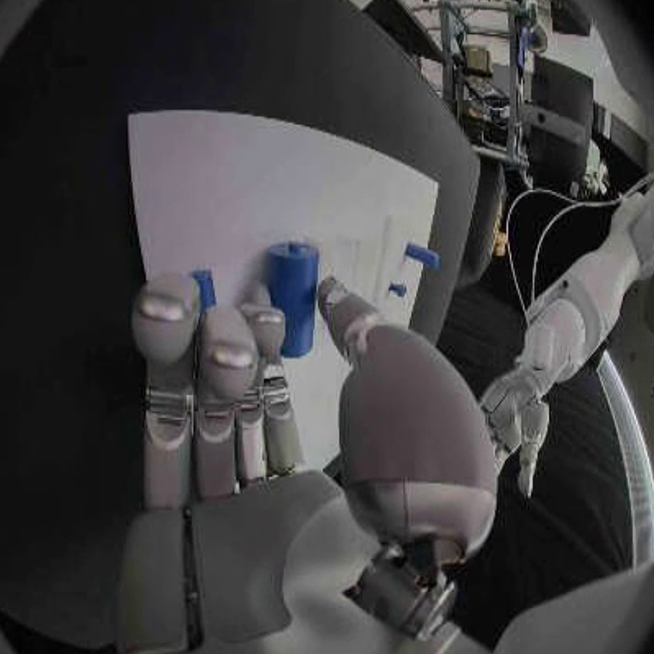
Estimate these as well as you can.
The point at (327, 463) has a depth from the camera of 14 in.
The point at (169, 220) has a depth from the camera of 4 in.
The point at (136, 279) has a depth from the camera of 3 in.
